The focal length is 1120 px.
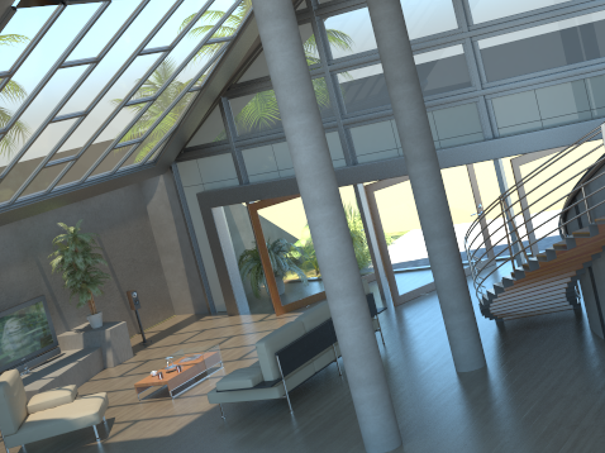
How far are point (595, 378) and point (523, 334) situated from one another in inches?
96.4

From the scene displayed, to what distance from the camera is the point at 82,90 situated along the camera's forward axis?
15346 mm

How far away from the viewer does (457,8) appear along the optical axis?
16.3 metres

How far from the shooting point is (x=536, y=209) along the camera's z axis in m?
16.2

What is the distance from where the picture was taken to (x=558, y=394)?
11513 mm

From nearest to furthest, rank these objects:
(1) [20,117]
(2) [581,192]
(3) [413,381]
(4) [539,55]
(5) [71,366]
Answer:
1. (2) [581,192]
2. (3) [413,381]
3. (1) [20,117]
4. (4) [539,55]
5. (5) [71,366]

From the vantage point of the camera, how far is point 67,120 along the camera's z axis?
15938 mm

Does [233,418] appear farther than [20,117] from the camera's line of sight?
No

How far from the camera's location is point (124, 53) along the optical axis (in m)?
15.2

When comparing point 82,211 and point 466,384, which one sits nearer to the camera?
point 466,384

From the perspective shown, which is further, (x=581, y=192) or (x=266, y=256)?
(x=266, y=256)

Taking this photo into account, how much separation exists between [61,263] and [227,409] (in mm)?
5666

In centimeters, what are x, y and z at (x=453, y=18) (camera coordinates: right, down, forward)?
(224, -309, 1647)

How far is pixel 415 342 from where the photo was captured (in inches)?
596

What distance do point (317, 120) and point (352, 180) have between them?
6.97 metres

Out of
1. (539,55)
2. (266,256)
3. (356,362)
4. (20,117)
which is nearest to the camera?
(356,362)

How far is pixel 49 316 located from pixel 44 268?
3.25ft

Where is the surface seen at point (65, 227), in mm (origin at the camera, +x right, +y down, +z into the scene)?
(-4050, 3, 19841)

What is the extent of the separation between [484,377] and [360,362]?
227 cm

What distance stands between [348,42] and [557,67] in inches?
136

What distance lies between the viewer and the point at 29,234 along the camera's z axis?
1915cm

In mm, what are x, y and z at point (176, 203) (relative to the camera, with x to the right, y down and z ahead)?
(-2295, -436, 21012)

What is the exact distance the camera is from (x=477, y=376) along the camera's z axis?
12875mm
